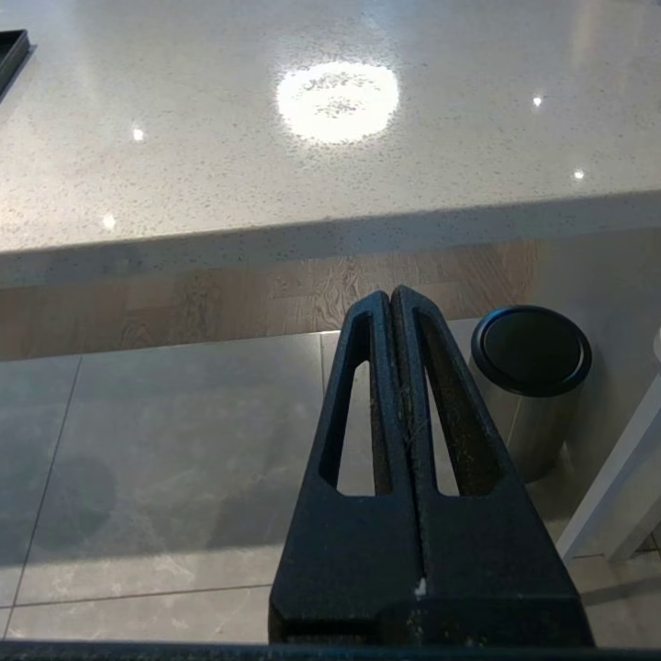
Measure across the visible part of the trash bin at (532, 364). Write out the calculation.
True span ~ 25.1 cm
Opposite edges: (506, 307), (565, 435)
Span in pixels = sqrt((565 - 506)**2 + (435 - 307)**2) = 141 px
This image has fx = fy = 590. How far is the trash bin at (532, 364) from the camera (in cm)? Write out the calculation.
Distance from the camera = focal length * true span / span in pixels = 590 * 25.1 / 141 = 105.0 cm
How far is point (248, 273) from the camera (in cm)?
156.9
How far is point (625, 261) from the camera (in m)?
0.882
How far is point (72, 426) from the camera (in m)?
1.289
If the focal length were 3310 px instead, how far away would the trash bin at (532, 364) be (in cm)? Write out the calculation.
Distance from the camera = focal length * true span / span in pixels = 3310 * 25.1 / 141 = 589.2 cm
